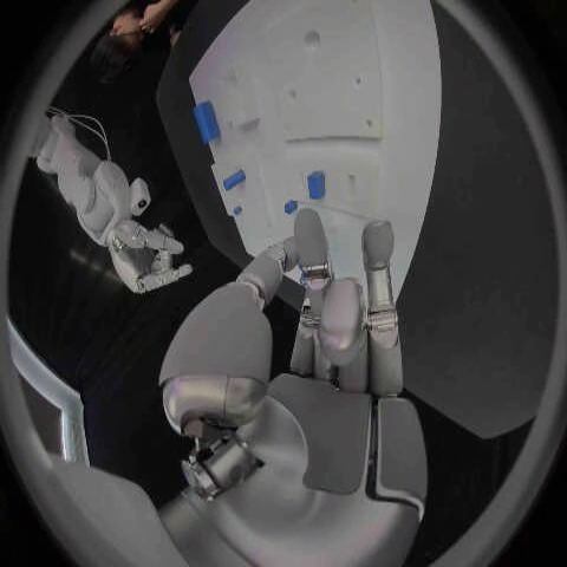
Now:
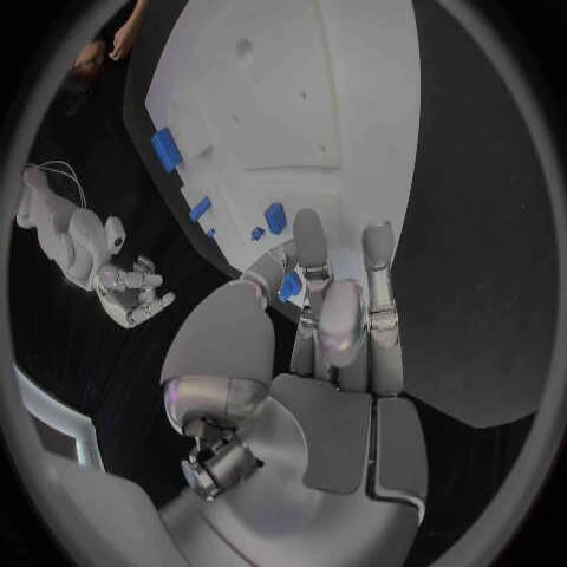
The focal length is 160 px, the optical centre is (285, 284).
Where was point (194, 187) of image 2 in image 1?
[228, 160]
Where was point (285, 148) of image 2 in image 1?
[335, 121]
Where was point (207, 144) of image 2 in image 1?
[254, 117]
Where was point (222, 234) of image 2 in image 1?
[249, 210]
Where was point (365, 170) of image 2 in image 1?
[401, 146]
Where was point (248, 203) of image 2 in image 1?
[286, 175]
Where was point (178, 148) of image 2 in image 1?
[219, 121]
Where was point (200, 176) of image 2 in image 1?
[237, 150]
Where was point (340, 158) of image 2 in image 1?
[383, 133]
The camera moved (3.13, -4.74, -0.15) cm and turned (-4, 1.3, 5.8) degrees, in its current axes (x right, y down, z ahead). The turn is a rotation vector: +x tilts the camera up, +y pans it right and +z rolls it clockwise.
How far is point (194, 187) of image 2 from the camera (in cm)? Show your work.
Same point in image 1: (228, 160)
Lens distortion: too large to triangulate
Depth by eye: about 23.9 cm
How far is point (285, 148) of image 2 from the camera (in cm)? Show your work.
Same point in image 1: (335, 121)
Lens distortion: too large to triangulate
Depth by eye: about 10.8 cm
